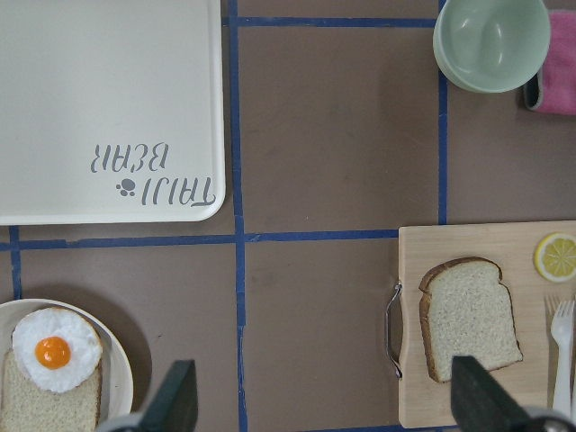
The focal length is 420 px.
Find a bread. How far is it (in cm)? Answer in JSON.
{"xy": [466, 319], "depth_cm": 48.7}
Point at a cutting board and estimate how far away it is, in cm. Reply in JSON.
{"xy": [507, 243], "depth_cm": 48.5}
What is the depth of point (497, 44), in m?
0.46
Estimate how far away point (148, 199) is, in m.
0.46
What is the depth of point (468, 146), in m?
0.48
